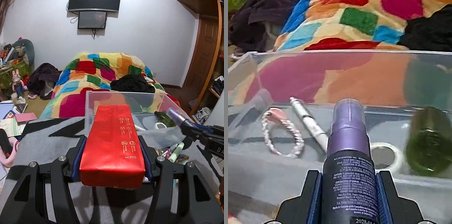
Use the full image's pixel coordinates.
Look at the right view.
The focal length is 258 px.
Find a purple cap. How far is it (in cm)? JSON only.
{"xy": [349, 134], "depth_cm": 12.8}
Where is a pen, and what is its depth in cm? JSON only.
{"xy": [309, 121], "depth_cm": 28.4}
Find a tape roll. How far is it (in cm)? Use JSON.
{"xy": [384, 156], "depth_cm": 21.5}
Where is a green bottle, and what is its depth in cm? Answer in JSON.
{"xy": [430, 148], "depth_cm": 19.2}
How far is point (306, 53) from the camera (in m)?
0.286
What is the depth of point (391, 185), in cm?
10.1
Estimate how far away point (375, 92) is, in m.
0.292
